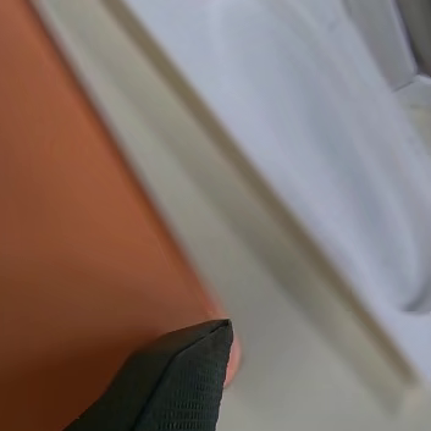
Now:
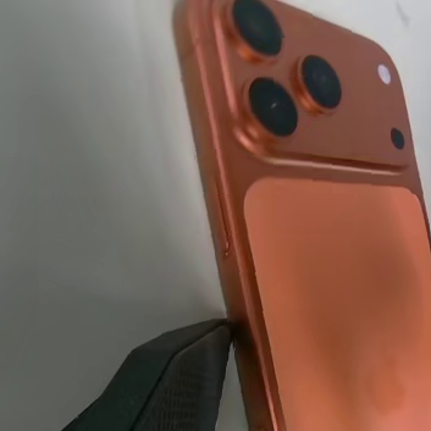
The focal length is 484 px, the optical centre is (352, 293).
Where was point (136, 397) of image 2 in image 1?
on the gripper
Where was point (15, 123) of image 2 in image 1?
out of view
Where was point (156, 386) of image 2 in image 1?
on the gripper
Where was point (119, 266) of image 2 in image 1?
out of view
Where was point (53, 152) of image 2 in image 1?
out of view
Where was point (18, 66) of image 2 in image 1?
out of view
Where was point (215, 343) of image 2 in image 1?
on the gripper
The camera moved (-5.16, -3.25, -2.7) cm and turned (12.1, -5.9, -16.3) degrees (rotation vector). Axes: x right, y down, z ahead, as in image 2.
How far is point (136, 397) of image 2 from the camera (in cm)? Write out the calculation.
Match in image 1: it moves with the camera, so can't triangulate
Depth ≈ 6.4 cm
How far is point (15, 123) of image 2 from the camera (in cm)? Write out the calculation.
Match in image 1: out of view, so can't triangulate
Depth ≈ 8.5 cm
